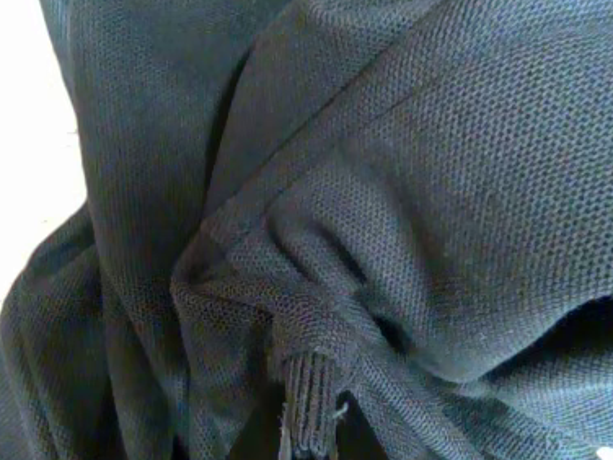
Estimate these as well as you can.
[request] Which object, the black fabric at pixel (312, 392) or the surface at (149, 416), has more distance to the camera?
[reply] The surface at (149, 416).
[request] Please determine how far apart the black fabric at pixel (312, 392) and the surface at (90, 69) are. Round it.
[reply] ~0.07 metres.
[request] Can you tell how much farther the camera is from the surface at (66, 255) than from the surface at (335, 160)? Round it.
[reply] ~0.04 metres.
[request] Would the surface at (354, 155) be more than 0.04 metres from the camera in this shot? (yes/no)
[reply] Yes.
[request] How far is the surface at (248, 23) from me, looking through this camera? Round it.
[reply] ~0.10 metres.
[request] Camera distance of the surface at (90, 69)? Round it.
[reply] ~0.10 metres.
